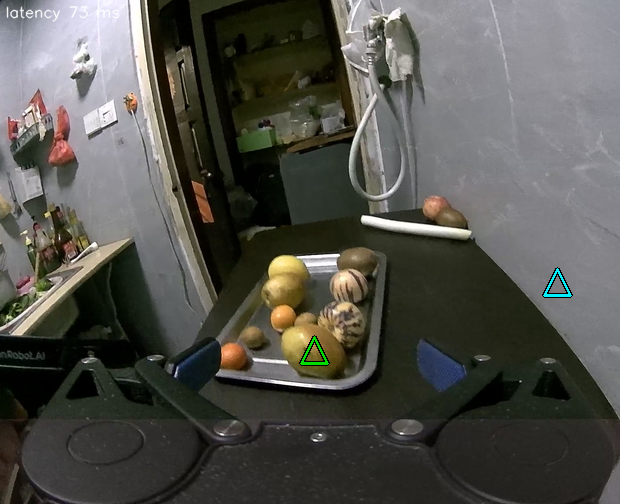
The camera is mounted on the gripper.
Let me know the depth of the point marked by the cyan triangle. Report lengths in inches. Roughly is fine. Seen from the camera, the point marked by the cyan triangle lies at a depth of 11 inches.
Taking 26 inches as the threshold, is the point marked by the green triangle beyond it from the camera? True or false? false
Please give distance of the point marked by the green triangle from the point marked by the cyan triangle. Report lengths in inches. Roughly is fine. The 3D distance between the point marked by the green triangle and the point marked by the cyan triangle comes to 12 inches.
